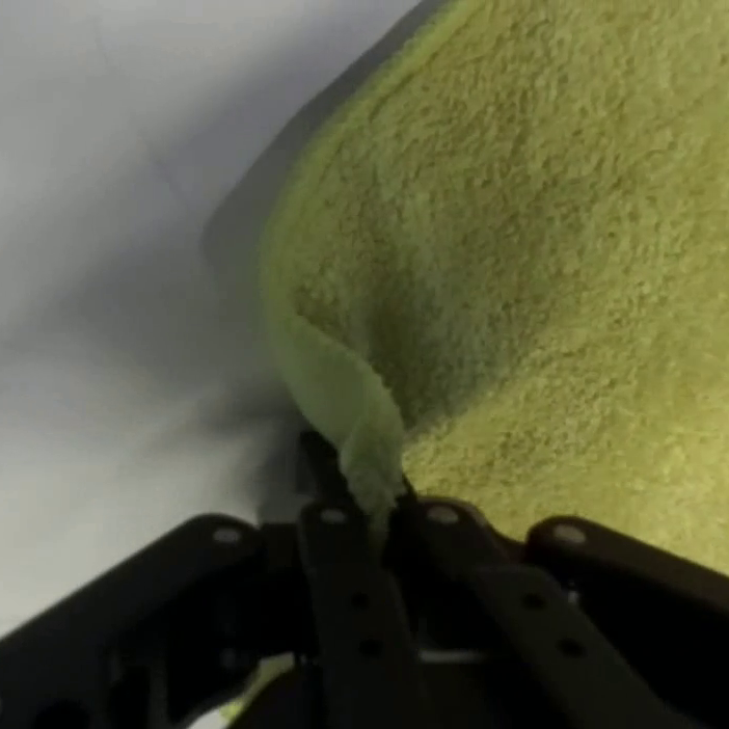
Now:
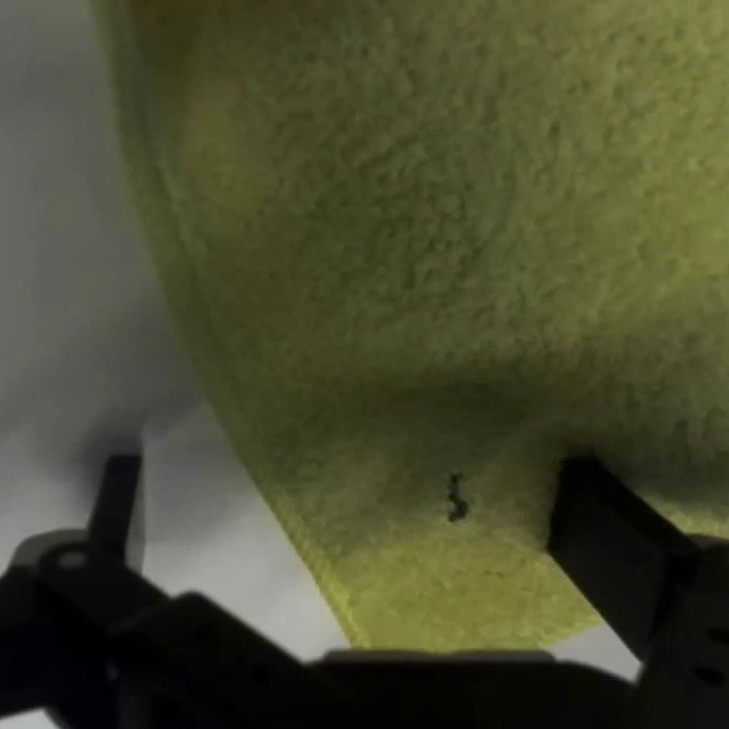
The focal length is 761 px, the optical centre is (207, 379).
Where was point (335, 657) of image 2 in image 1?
on the gripper
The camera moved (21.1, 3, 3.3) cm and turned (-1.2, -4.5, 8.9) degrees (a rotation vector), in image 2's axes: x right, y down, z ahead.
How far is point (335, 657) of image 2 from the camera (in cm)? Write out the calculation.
In image 1: it moves with the camera, so can't triangulate
Estimated depth ~ 9.8 cm
